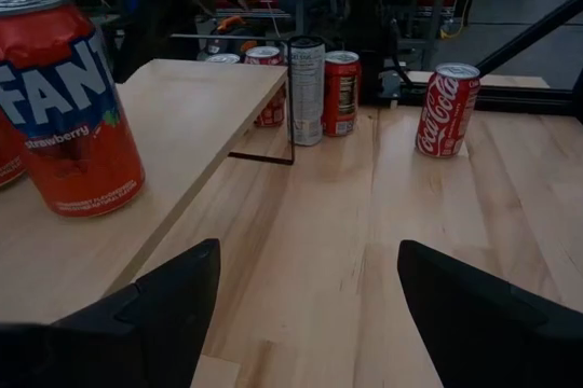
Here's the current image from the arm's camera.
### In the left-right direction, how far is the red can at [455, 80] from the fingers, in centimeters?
21.3 centimeters to the right

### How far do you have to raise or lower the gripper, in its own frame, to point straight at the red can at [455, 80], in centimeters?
4.5 centimeters up

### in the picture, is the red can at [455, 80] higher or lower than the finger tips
higher

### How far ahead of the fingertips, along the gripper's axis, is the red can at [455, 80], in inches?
~14.8 inches

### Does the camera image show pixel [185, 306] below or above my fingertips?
below

